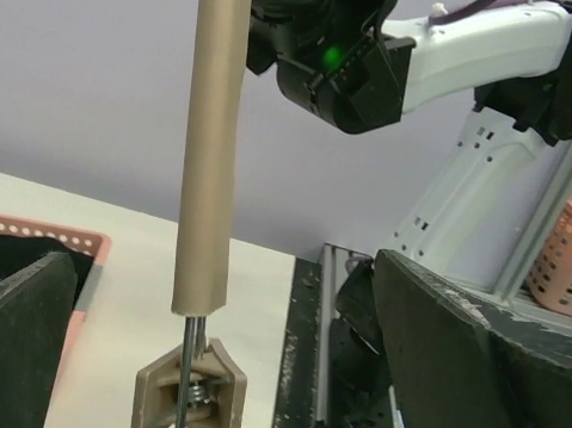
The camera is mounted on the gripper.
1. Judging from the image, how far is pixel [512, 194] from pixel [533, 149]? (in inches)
13.4 inches
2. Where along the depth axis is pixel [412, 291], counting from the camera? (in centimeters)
12.0 centimeters
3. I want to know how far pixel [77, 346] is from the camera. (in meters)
0.543 meters
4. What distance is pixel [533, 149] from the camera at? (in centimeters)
49.5 centimeters
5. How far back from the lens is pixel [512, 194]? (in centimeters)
81.3 centimeters
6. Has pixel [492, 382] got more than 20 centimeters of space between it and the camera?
Nope
